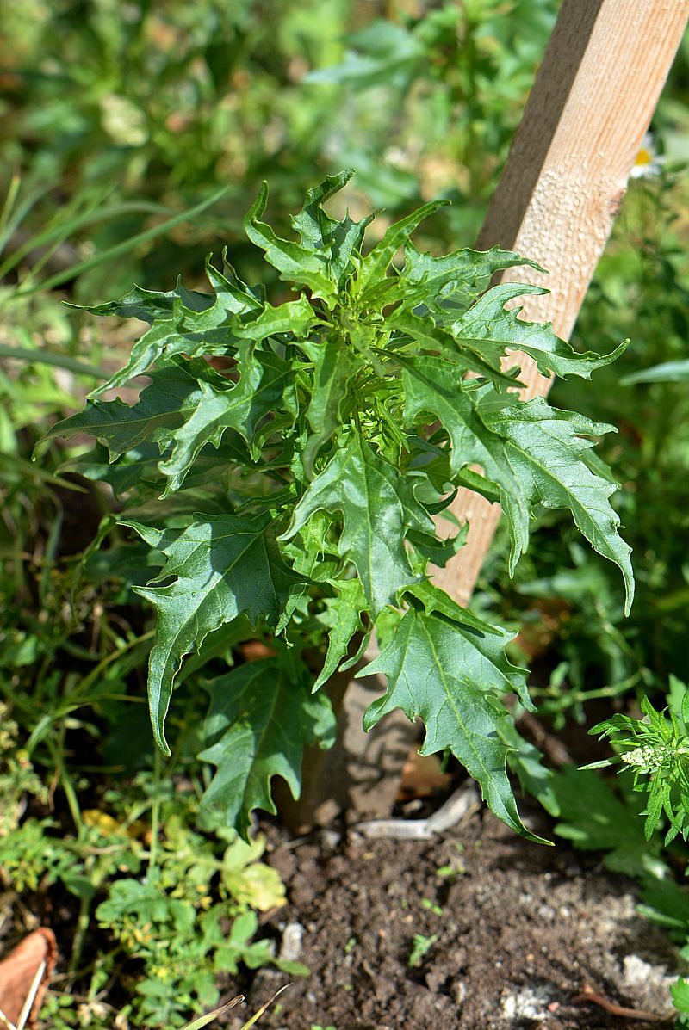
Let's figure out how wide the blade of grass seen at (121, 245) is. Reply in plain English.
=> About 0.7cm across.
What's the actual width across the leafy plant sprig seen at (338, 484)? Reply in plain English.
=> My estimate is 27.1cm.
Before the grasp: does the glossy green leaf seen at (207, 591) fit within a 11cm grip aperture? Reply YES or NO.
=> YES.
